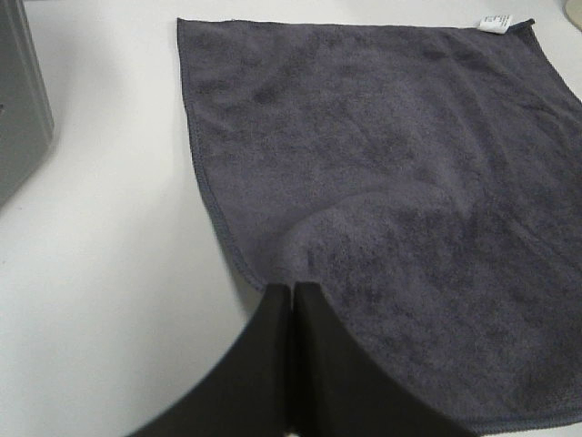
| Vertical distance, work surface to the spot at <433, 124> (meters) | 0.000 |
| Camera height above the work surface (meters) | 0.221 |
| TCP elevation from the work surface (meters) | 0.106 |
